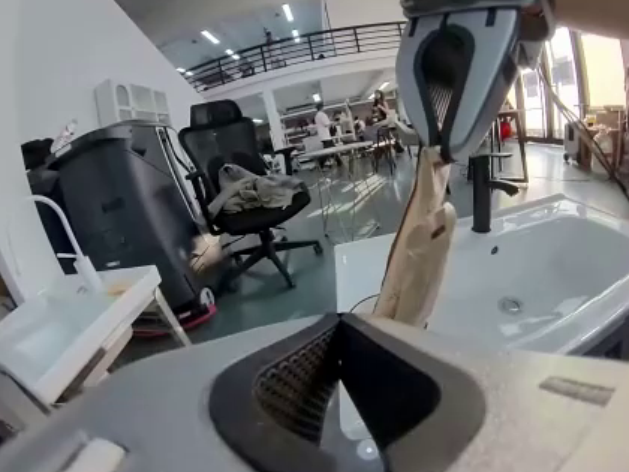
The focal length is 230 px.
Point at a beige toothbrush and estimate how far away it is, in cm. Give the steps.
Pixel: (418, 249)
Endpoints: (398, 230), (449, 244)
Size in pixels = sqrt((449 - 398)^2 + (244 - 230)^2) = 53 px
Physical size: about 3.3 cm
Depth = focal length * physical size / size in pixels = 230 * 3.3 / 53 = 14.3 cm
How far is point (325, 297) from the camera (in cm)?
110.4
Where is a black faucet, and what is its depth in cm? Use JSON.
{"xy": [482, 183], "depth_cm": 45.9}
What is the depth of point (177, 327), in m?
0.601
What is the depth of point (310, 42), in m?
5.250
